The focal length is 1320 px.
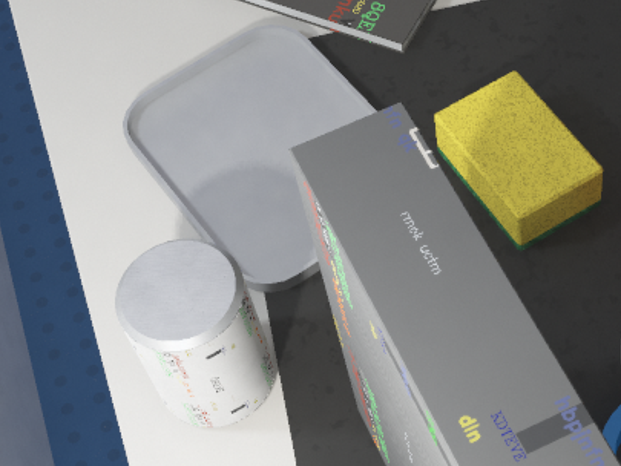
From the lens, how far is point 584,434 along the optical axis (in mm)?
495

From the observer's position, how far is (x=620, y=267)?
2.764 ft

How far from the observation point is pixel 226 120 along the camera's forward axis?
3.119 feet

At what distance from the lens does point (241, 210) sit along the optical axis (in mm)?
906

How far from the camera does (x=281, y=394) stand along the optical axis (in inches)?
32.72

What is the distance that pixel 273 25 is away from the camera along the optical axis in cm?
98.2

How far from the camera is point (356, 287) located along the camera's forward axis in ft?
1.846

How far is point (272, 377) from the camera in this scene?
829 mm

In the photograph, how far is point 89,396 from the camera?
1.736m
